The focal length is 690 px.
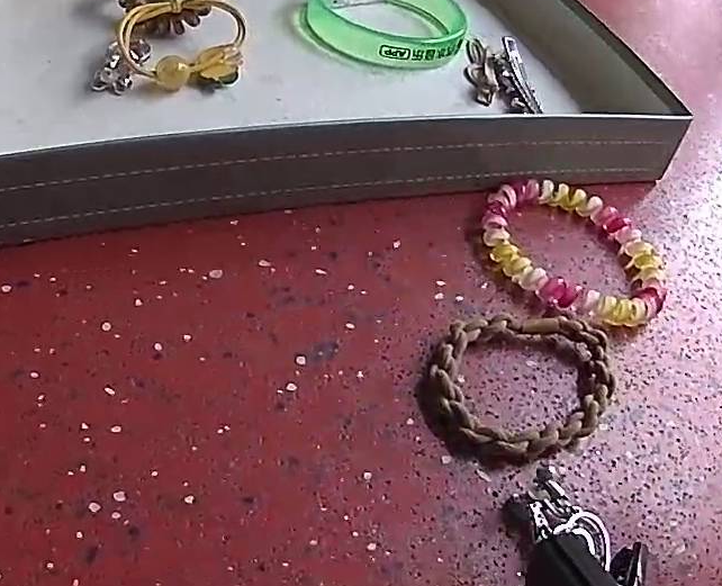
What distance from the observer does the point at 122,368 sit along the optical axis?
0.178 meters

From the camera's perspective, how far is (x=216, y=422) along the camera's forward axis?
0.174 metres

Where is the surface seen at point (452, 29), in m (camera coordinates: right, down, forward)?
(0.047, -0.124, 0.312)

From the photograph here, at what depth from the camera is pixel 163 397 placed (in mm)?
175

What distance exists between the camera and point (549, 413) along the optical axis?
19.8 cm

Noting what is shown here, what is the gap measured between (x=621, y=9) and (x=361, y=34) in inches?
9.74

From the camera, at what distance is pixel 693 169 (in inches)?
12.17

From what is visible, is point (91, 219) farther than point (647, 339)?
No

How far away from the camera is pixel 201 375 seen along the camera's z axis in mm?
182

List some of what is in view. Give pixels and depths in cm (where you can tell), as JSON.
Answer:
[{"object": "yellow beaded hair tie", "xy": [173, 48]}, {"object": "pink-and-yellow spiral bracelet", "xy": [575, 257]}, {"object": "red speckled counter", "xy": [117, 423], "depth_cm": 16.7}, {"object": "small metal charm", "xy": [557, 526]}, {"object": "green wristband", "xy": [387, 21]}, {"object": "grey tray", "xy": [287, 183], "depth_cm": 21.9}]

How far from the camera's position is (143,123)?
24.1 cm

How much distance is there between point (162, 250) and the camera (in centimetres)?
20.7

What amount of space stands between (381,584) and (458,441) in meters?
0.047

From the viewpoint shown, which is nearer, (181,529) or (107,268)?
(181,529)

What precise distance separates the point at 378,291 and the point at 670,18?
38.0 cm

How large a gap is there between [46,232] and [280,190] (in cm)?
7.5

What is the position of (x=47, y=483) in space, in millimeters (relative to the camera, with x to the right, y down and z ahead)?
(-76, 47, 153)

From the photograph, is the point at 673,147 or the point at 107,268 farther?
the point at 673,147
